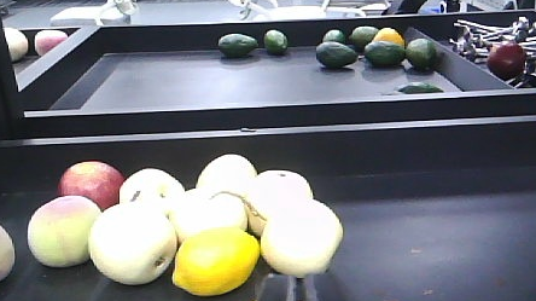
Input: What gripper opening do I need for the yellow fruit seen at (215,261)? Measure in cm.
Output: 8.0 cm.
